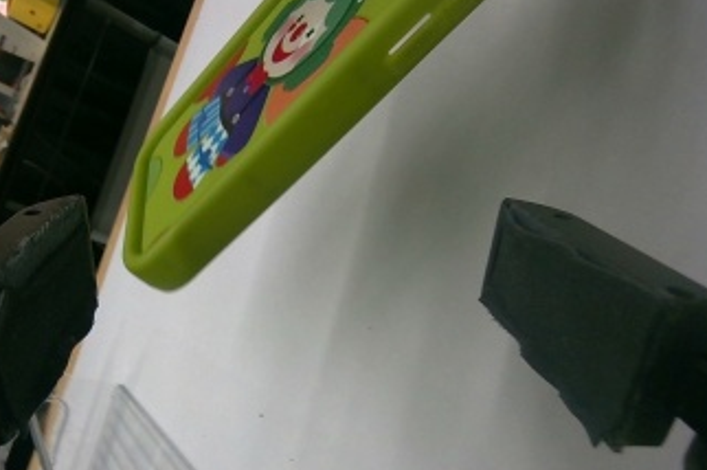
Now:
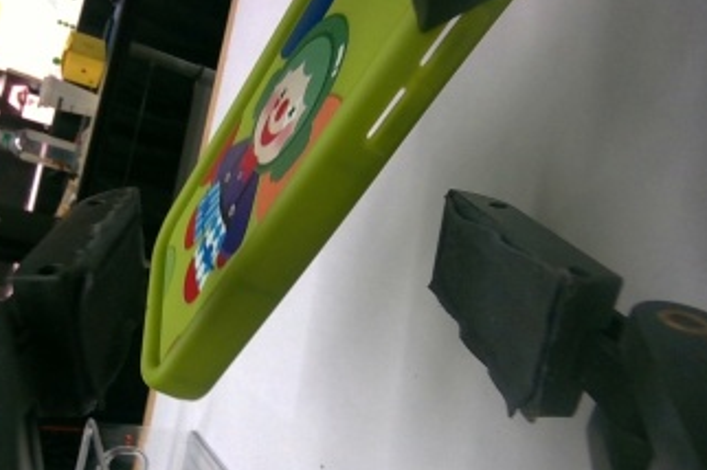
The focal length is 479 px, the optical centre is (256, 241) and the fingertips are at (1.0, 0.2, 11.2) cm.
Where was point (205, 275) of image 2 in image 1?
[201, 175]
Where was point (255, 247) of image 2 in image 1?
[264, 145]
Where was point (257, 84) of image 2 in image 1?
[269, 12]
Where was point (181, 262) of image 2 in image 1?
[169, 168]
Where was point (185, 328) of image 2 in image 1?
[174, 221]
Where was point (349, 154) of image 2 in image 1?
[369, 67]
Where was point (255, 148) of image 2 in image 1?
[265, 65]
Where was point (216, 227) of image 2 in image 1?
[215, 134]
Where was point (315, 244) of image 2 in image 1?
[326, 143]
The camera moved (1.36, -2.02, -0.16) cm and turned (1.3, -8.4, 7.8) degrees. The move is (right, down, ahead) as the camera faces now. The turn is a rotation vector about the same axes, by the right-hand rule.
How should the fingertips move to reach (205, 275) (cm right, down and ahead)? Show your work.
Same point in image 1: (201, 175)
Lens distortion: small
Without the rotation = (201, 175) rotated by (-1.3, 8.4, -7.8) degrees = (264, 190)
Shift in y = 190 − 275 = -85 px
Pixels from centre = 190 − 241 = -51 px
Depth = (focal length × move down − pixels from centre × move ahead) ÷ shift = (479 × (-2.02) − (-51) × (-0.16)) ÷ (-85) = (-967.58 − 8.16) ÷ (-85) = -975.74 ÷ (-85) = 11.5 cm
Right of the camera = (x − centre x) × depth ÷ focal length = (205 − 256) × 11.5 ÷ 479 = -1.2 cm
Down from the camera = (y − centre y) × depth ÷ focal length = (275 − 241) × 11.5 ÷ 479 = 0.8 cm
From the fingertips = (right, down, depth) − fingertips = (-1.2, 0.8, 11.5) − (1.0, 0.2, 11.2) = (-2.2, 0.6, 0.3) cm
If I closed now, would that point be between the fingertips? maybe
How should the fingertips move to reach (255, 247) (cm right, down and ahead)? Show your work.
Same point in image 1: (264, 145)
Lens distortion: small
Without the rotation = (264, 145) rotated by (-1.3, 8.4, -7.8) degrees = (322, 150)
Shift in y = 150 − 247 = -97 px
Pixels from centre = 150 − 241 = -91 px
Depth = (focal length × move down − pixels from centre × move ahead) ÷ shift = (479 × (-2.02) − (-91) × (-0.16)) ÷ (-97) = (-967.58 − 14.56) ÷ (-97) = -982.14 ÷ (-97) = 10.1 cm
Right of the camera = (x − centre x) × depth ÷ focal length = (255 − 256) × 10.1 ÷ 479 = 0.0 cm
Down from the camera = (y − centre y) × depth ÷ focal length = (247 − 241) × 10.1 ÷ 479 = 0.1 cm
From the fingertips = (right, down, depth) − fingertips = (0.0, 0.1, 10.1) − (1.0, 0.2, 11.2) = (-1.0, -0.1, -1.1) cm
If I closed now, would that point be between the fingertips? yes
